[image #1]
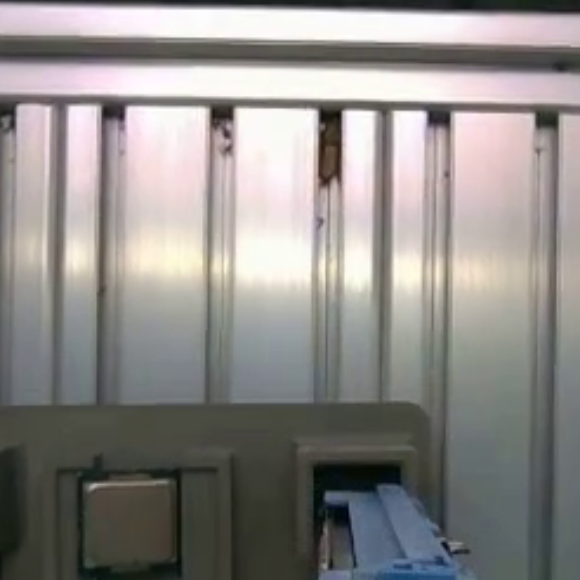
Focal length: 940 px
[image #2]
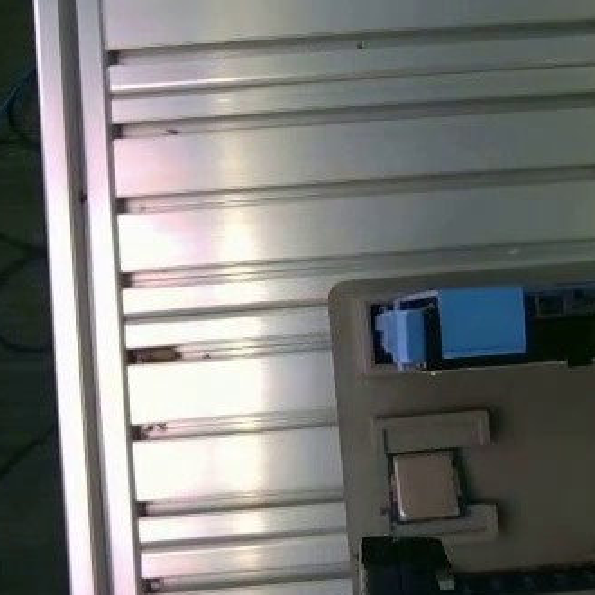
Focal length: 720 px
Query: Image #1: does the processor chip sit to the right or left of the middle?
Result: left
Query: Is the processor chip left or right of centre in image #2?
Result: right
